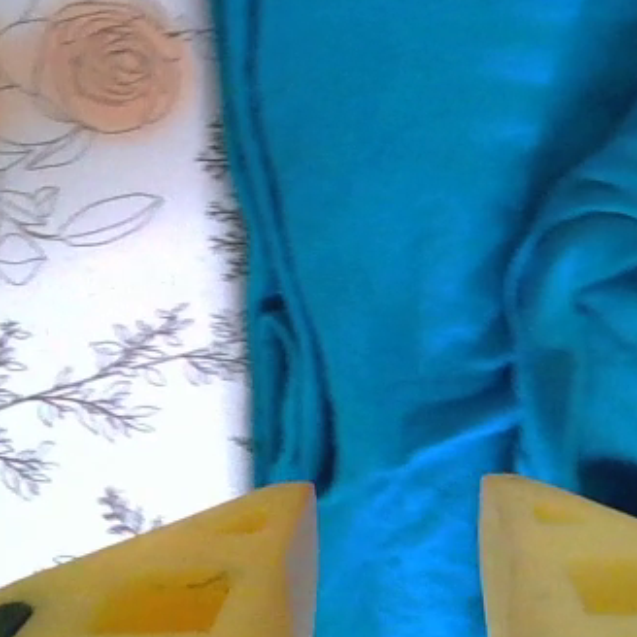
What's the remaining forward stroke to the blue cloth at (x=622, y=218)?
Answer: Still 3.6 in.
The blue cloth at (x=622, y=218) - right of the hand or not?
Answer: Yes
